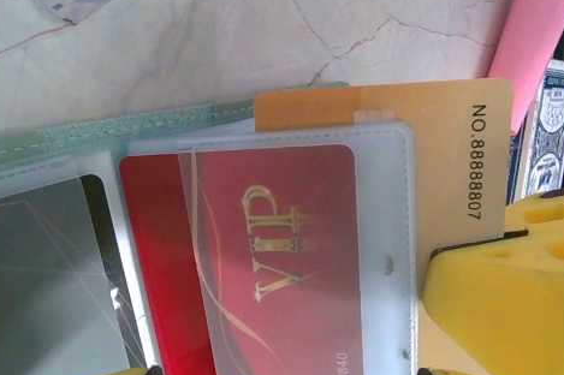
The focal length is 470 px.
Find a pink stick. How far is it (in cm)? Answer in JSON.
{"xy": [558, 10], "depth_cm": 21.6}
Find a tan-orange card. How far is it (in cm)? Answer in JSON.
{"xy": [426, 118], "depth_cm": 9.7}
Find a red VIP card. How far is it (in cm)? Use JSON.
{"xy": [269, 286], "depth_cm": 10.8}
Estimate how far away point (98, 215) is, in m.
0.107
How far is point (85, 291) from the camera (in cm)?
10.6
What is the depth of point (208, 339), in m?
0.117
